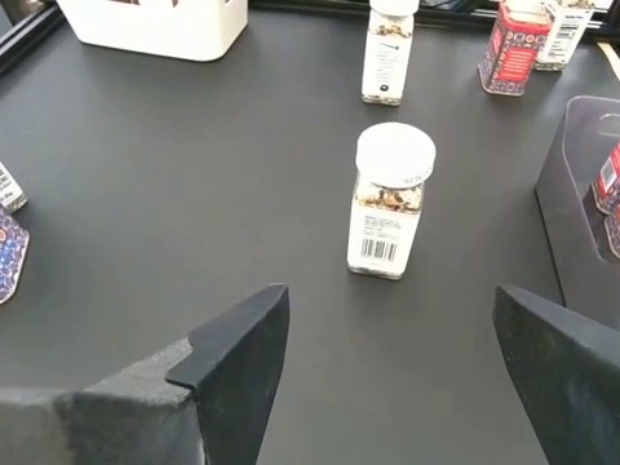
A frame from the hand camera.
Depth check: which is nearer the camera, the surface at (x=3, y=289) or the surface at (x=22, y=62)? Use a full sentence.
Checking the surface at (x=3, y=289) against the surface at (x=22, y=62), the one with less depth is the surface at (x=3, y=289).
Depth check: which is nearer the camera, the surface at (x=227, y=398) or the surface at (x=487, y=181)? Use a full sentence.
Checking the surface at (x=227, y=398) against the surface at (x=487, y=181), the one with less depth is the surface at (x=227, y=398).
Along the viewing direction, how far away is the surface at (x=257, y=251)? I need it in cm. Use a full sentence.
In camera coordinates, the surface at (x=257, y=251) has a depth of 32.3cm.
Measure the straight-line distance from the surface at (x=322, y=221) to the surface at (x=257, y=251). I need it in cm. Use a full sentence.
The distance of the surface at (x=322, y=221) from the surface at (x=257, y=251) is about 5.8cm.
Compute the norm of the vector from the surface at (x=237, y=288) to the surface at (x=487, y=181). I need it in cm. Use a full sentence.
The straight-line distance between the surface at (x=237, y=288) and the surface at (x=487, y=181) is 24.1cm.
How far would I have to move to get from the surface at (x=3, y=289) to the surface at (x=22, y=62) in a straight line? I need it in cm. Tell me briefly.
Straight-line distance, the surface at (x=3, y=289) to the surface at (x=22, y=62): 31.4cm.
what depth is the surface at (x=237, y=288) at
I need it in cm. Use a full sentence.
The surface at (x=237, y=288) is at a depth of 30.2cm.
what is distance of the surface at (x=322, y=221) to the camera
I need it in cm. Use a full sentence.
The distance between the lens and the surface at (x=322, y=221) is 34.1cm.
